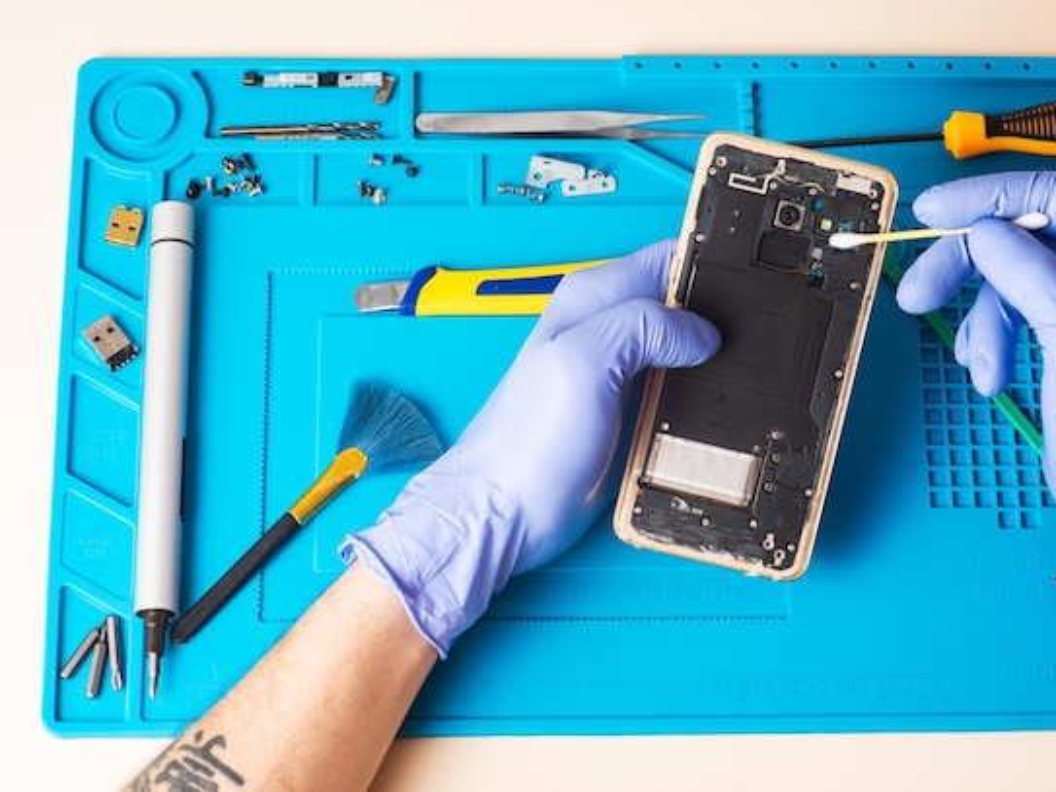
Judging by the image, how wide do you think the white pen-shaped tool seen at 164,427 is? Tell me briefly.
Roughly 0.017 meters.
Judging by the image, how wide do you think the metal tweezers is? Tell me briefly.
Roughly 0.008 meters.
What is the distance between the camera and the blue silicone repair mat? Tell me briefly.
I'd estimate 0.691 meters.
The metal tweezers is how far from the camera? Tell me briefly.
The depth is 0.723 meters.
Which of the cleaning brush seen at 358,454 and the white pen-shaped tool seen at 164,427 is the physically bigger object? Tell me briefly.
Going with the white pen-shaped tool.
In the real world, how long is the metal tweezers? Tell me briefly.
0.120 meters or so.
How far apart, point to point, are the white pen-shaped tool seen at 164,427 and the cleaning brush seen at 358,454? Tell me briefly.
Looks like 0.077 meters.
